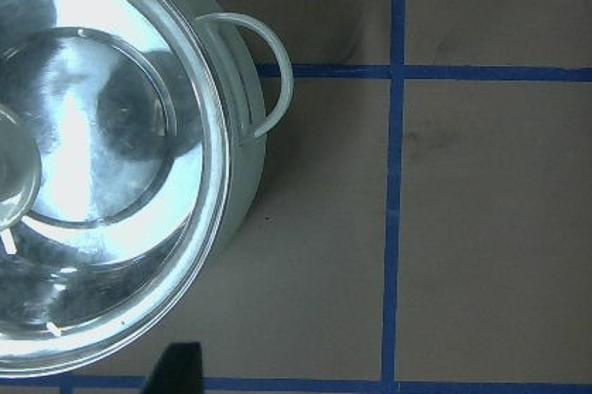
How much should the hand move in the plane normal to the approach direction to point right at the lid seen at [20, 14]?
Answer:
Left: 21.2 cm, up: 9.6 cm
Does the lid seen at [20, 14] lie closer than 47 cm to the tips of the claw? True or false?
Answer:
True
